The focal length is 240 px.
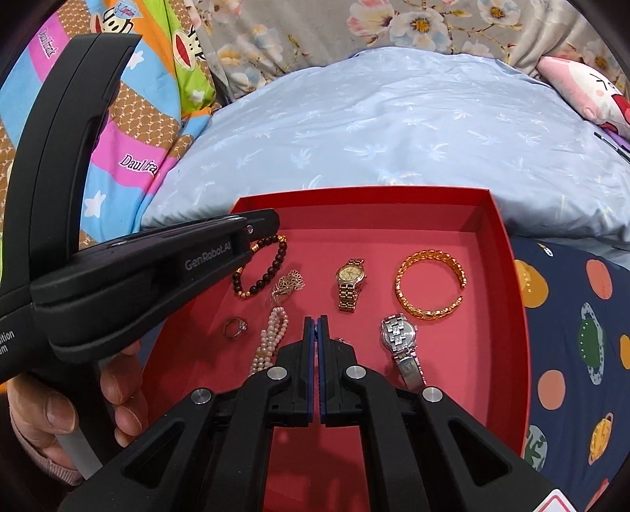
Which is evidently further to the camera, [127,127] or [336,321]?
[127,127]

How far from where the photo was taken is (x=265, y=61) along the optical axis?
0.720 m

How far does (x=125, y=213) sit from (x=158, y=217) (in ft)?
0.350

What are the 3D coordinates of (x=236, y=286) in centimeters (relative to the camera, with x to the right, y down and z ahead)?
(-7.6, 2.1, 22.5)

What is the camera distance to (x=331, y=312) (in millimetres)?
187

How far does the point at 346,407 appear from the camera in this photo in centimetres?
6.7

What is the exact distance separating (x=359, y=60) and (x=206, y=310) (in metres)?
0.905

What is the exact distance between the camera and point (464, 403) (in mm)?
116

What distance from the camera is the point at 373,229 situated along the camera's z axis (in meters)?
0.225

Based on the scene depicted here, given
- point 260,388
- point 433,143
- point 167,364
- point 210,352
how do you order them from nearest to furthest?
1. point 260,388
2. point 167,364
3. point 210,352
4. point 433,143

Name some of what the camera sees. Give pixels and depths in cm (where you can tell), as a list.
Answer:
- whole silver watch [401,340]: 15.0 cm
- ring [234,327]
- pearls [271,338]: 17.0 cm

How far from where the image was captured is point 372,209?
0.686ft

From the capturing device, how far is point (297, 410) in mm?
65

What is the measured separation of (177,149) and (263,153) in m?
0.301

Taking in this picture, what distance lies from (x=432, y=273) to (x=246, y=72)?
1.079 m

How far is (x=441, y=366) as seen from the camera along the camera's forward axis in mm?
137

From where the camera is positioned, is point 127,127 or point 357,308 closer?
point 357,308

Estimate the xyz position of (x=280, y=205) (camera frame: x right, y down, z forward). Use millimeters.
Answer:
(-36, -59, 236)
